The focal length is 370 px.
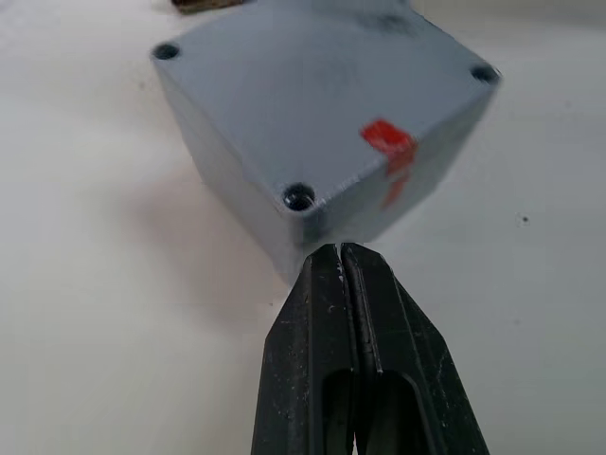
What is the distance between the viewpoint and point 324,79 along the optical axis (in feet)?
0.352

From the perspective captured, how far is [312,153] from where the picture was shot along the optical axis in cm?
9.4

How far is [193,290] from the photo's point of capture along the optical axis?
13.5 cm

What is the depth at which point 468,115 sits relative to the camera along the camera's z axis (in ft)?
0.360

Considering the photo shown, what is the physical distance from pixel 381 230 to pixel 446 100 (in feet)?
0.176

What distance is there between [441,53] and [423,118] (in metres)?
0.029

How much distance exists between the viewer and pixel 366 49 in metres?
0.114

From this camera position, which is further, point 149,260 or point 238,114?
point 149,260

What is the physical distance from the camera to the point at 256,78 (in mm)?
108

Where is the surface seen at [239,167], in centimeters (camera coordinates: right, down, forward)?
(-1.7, -1.6, 10.1)

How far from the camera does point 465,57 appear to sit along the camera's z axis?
11.2 cm

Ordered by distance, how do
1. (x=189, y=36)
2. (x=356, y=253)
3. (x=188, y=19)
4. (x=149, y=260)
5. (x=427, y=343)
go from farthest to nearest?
(x=188, y=19), (x=149, y=260), (x=189, y=36), (x=356, y=253), (x=427, y=343)

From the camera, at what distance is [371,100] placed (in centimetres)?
10.3

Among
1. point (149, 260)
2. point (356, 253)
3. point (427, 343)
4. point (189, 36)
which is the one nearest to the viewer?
point (427, 343)

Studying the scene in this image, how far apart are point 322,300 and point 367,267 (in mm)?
17

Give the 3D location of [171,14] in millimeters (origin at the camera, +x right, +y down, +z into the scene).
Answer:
(-76, -122, 213)

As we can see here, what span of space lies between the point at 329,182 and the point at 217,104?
4.0 centimetres

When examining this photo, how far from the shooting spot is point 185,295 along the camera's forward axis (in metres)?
0.134

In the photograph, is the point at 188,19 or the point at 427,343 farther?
the point at 188,19

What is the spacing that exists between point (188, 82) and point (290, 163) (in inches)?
1.65

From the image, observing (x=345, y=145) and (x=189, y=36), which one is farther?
(x=189, y=36)

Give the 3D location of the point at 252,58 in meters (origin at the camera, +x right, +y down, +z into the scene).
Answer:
(-0.015, -0.050, 0.112)
